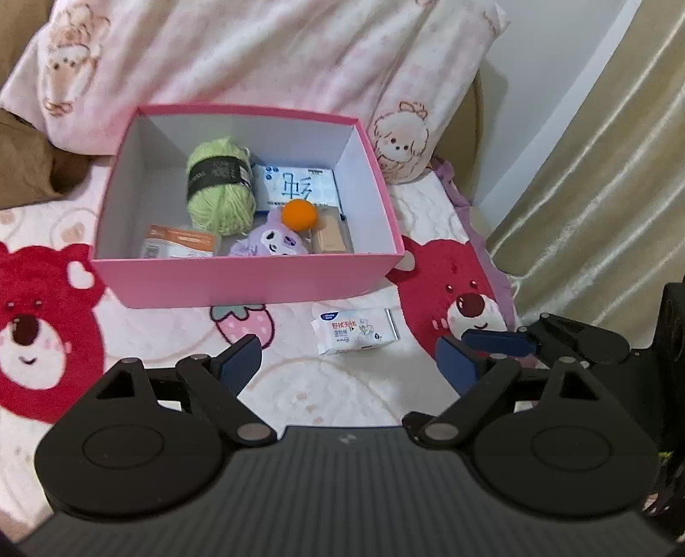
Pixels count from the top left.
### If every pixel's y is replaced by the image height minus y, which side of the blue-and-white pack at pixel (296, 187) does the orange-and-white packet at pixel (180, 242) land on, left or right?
left

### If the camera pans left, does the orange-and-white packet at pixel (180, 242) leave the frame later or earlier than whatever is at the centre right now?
later

